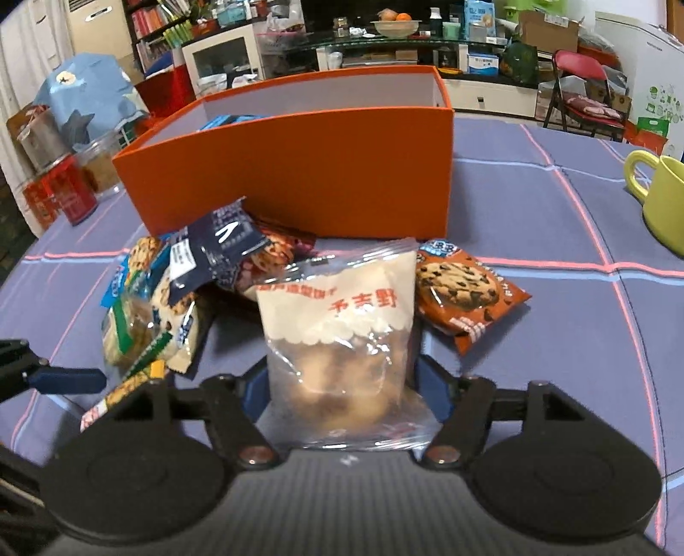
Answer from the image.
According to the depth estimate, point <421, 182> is 19.5 centimeters from the camera.
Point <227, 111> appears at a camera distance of 33.1 centimeters.
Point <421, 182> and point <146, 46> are 248.6 centimeters apart.
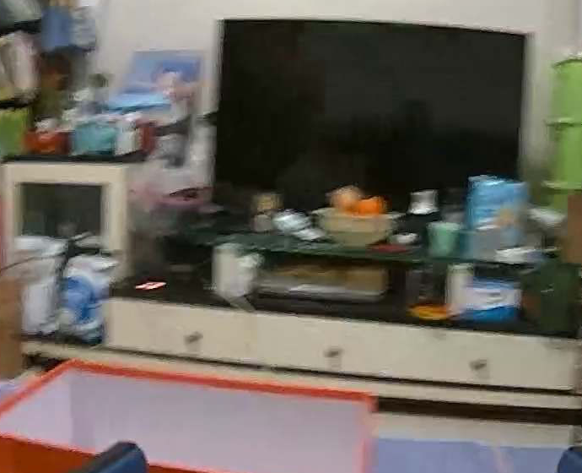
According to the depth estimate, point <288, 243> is 181.2 centimeters from the camera.
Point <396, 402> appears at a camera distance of 173.3 centimeters.
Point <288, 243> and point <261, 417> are 129.0 centimeters apart.
